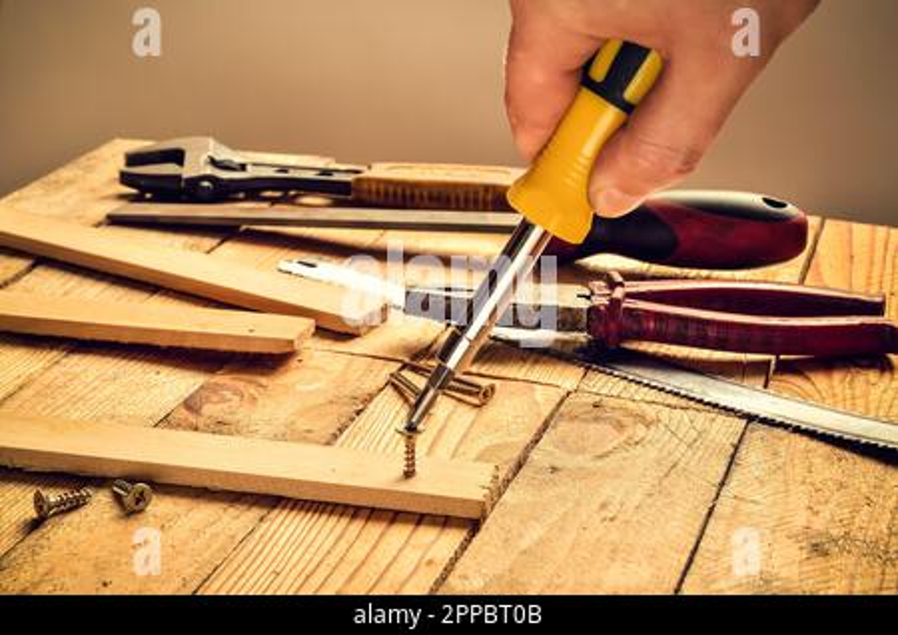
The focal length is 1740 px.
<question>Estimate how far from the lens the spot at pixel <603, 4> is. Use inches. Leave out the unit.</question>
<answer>24.0</answer>
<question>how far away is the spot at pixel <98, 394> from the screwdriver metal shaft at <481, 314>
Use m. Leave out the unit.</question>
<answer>0.192</answer>
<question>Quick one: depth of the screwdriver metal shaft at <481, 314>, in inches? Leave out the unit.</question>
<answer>26.8</answer>
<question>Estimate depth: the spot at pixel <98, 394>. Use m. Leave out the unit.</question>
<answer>0.769</answer>
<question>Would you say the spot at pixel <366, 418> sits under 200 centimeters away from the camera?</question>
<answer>yes</answer>
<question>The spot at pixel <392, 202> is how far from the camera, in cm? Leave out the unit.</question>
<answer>97.6</answer>
